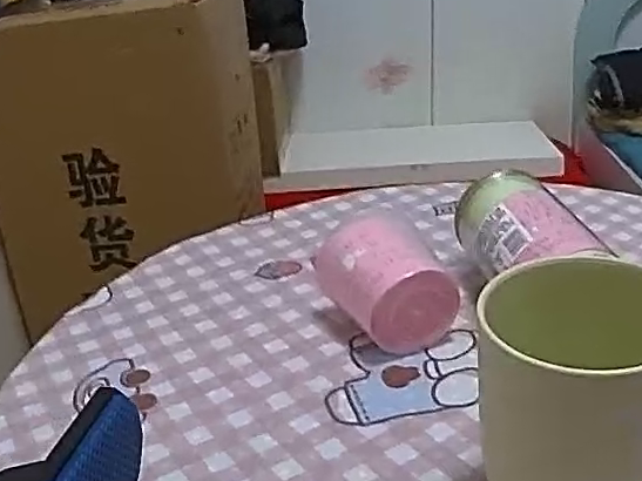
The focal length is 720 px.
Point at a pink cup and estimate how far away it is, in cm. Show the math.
Location: (372, 265)
Opposite edges: (337, 230), (443, 335)
Apparent size = sqrt((443 - 337)^2 + (335 - 230)^2) = 149 px
True size ≈ 8.4 cm
Depth = focal length * true size / apparent size = 720 * 8.4 / 149 = 40.6 cm
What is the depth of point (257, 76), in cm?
142.9
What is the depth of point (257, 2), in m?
1.49
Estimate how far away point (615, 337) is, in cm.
27.2
